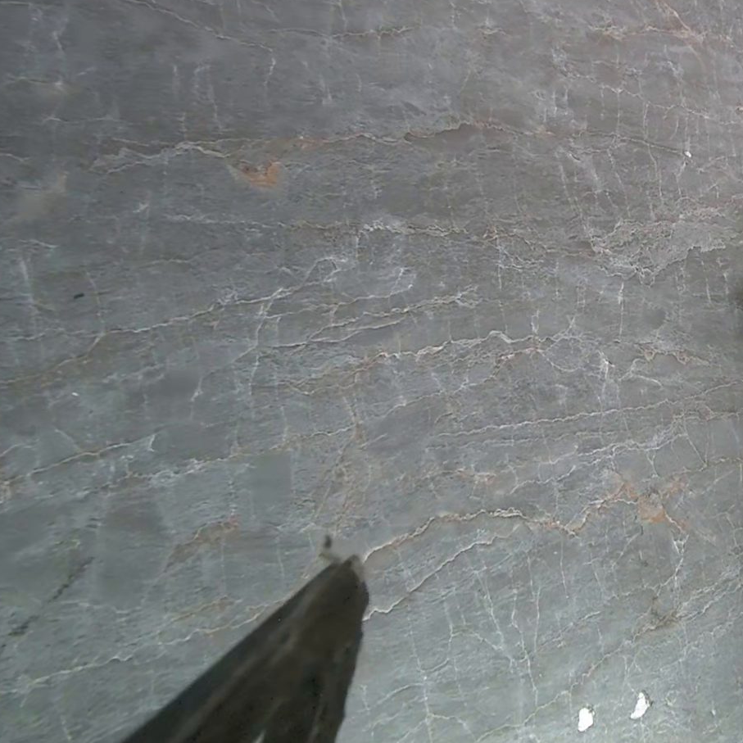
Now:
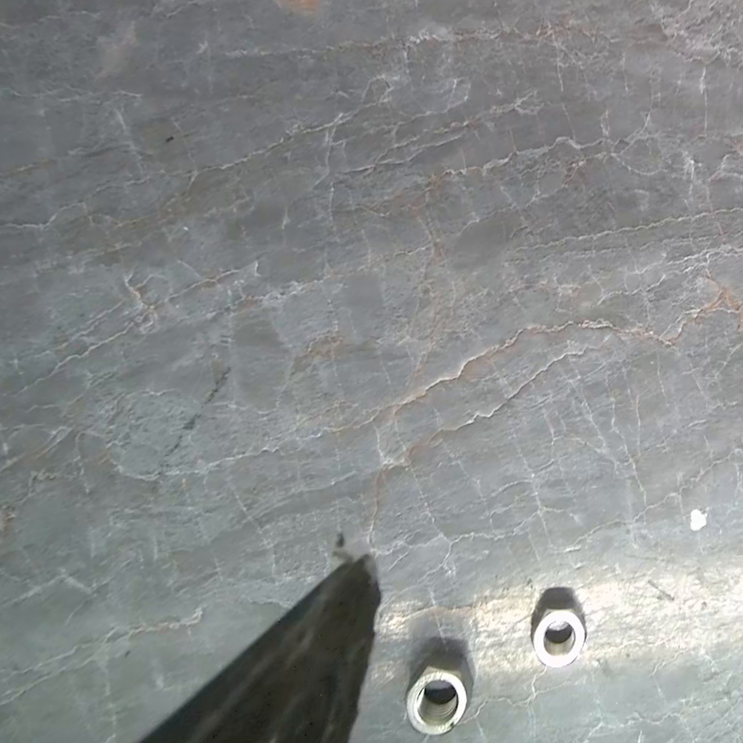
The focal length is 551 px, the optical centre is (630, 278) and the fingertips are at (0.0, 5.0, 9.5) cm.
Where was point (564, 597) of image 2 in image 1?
out of view
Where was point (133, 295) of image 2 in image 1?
out of view
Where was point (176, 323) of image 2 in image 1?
[33, 503]
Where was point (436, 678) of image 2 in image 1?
out of view
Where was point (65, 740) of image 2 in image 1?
out of view
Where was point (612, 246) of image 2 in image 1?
[529, 436]
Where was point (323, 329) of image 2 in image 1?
[217, 514]
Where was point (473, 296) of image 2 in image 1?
[389, 482]
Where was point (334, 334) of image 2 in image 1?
[229, 519]
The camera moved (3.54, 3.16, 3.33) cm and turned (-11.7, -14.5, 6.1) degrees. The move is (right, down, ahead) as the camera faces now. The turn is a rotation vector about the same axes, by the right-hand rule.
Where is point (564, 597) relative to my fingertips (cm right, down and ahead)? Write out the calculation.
In image 1: out of view, so can't triangulate
Depth ~ 24.4 cm
Right of the camera ~ -3.0 cm
Down from the camera ~ 13.2 cm
Offset = (right, down, depth) - fingertips = (-3.0, 13.2, 24.4) - (0.0, 5.0, 9.5) = (-3.0, 8.2, 14.9) cm
Would closing now pinch that exact spot? no
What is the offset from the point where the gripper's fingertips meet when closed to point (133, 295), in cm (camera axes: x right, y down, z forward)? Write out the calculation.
In image 1: out of view, so can't triangulate
Depth ~ 22.2 cm
Right of the camera ~ -20.2 cm
Down from the camera ~ 0.6 cm
Offset = (right, down, depth) - fingertips = (-20.2, 0.6, 22.2) - (0.0, 5.0, 9.5) = (-20.2, -4.4, 12.7) cm
Would closing now pinch that exact spot? no
